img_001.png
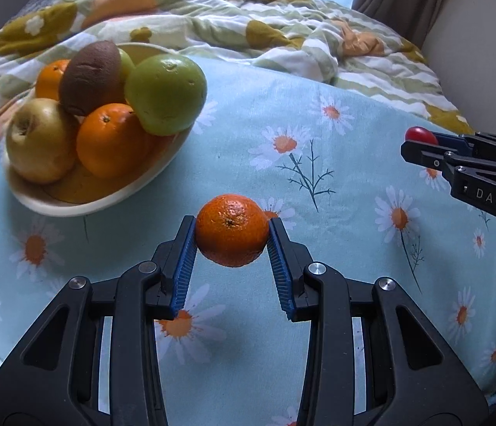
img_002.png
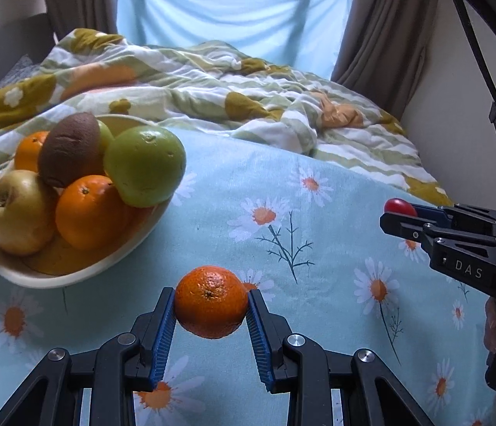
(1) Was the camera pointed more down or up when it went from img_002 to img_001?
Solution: down
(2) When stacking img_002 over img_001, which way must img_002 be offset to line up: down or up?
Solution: up
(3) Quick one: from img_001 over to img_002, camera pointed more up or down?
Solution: up
